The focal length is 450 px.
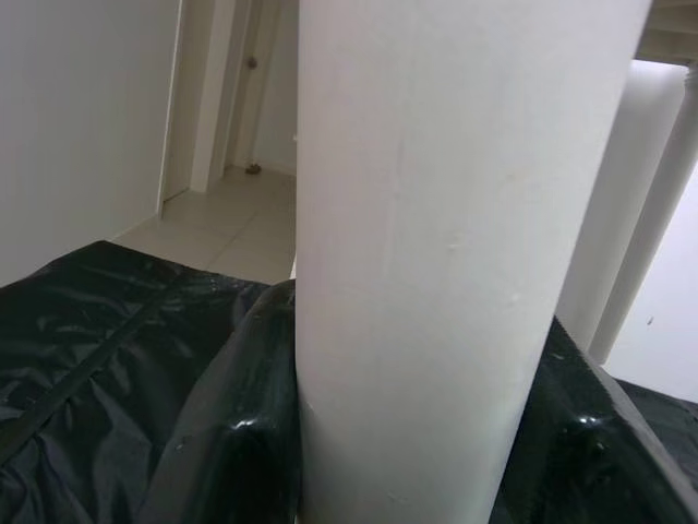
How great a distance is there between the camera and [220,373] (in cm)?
5.9

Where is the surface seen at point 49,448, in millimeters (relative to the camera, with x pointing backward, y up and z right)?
(-296, -126, -204)

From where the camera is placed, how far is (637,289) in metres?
0.710

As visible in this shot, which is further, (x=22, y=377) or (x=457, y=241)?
(x=22, y=377)

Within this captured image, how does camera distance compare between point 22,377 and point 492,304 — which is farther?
point 22,377

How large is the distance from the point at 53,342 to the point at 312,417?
41.8 centimetres

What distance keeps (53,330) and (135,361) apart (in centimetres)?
8.1

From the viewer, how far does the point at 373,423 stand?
5.8 cm

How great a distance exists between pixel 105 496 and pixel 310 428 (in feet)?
0.959

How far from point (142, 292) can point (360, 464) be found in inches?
20.05

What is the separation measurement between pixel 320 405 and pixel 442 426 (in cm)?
1.6

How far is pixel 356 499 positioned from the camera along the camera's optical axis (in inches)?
2.45

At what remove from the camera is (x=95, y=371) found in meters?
0.371

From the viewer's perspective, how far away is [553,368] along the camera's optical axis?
61 millimetres

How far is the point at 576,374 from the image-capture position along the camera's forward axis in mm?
60

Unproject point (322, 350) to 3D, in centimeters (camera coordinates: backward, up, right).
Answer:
(-5.8, -1.2, -0.4)

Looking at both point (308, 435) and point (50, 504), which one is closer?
point (308, 435)

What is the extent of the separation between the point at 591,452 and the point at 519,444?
1.0cm

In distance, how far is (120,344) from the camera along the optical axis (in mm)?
412

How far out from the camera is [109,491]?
28.2 cm

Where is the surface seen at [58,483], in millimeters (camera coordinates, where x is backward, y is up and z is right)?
(-277, -140, -186)
